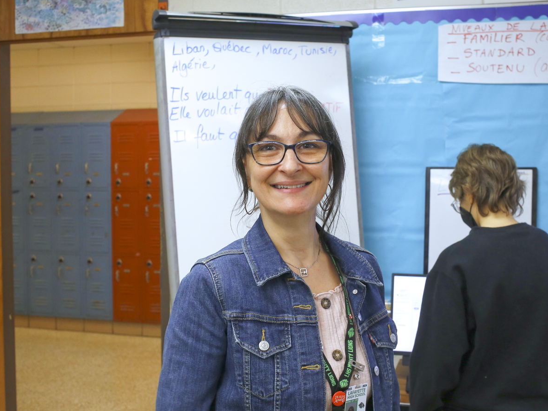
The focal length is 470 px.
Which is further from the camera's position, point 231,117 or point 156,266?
point 156,266

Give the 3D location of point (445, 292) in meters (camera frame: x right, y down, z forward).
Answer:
(0.45, 0.23, 1.22)

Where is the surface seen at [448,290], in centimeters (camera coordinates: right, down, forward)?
(46, 22, 122)

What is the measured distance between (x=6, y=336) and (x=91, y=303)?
7.45 feet

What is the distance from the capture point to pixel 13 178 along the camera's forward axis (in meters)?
4.86

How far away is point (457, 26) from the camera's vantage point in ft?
6.18

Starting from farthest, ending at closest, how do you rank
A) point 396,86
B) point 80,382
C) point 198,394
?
point 80,382
point 396,86
point 198,394

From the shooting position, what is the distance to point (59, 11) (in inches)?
85.0

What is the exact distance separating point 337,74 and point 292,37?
0.70 feet

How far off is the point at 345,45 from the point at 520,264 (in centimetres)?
103

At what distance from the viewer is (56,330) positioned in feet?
15.8

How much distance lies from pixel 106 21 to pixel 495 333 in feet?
6.38

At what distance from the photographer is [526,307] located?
1.18 m

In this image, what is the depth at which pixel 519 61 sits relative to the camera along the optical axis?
1.84 m

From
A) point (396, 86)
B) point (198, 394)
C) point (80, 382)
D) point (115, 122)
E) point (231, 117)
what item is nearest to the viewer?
point (198, 394)

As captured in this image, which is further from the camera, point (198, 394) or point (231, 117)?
point (231, 117)

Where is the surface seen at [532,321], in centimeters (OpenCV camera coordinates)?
(66, 30, 118)

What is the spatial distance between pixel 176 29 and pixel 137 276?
10.8 ft

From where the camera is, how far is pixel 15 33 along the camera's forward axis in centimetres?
223

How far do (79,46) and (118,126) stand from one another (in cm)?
101

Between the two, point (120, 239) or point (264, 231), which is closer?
point (264, 231)

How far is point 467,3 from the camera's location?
1871mm

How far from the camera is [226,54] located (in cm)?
168
